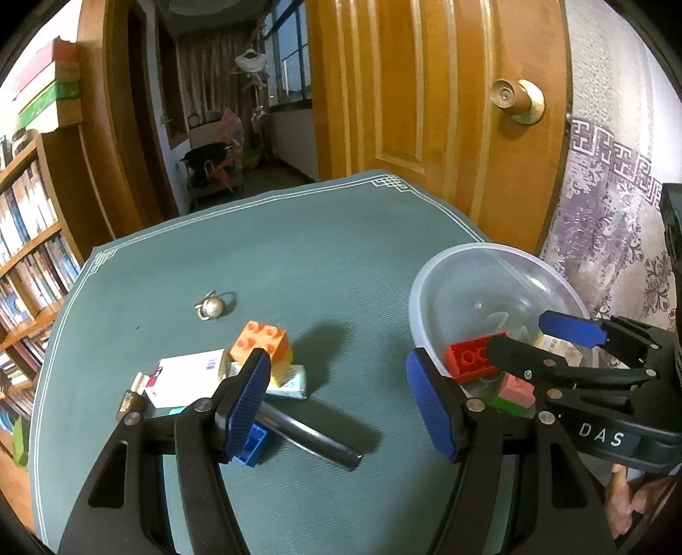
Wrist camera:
Weighing the orange brick at column 260, row 337 against pixel column 448, row 184 for camera distance, the nearer is the orange brick at column 260, row 337.
